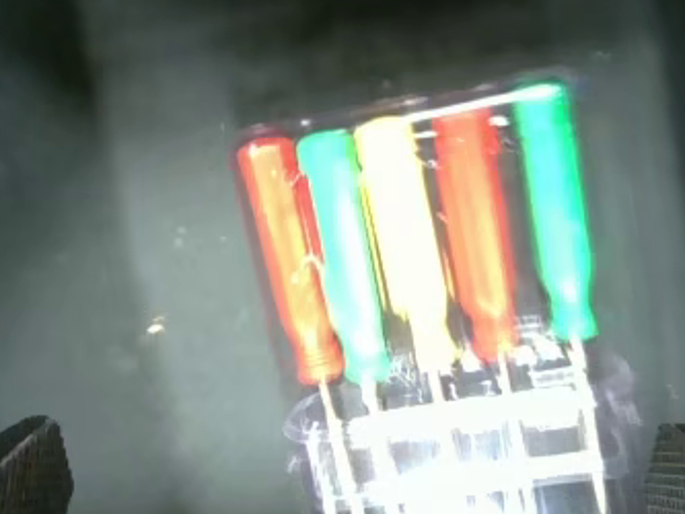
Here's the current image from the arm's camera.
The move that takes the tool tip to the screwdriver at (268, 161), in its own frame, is 0.019m to the left, 0.023m up and 0.058m forward.
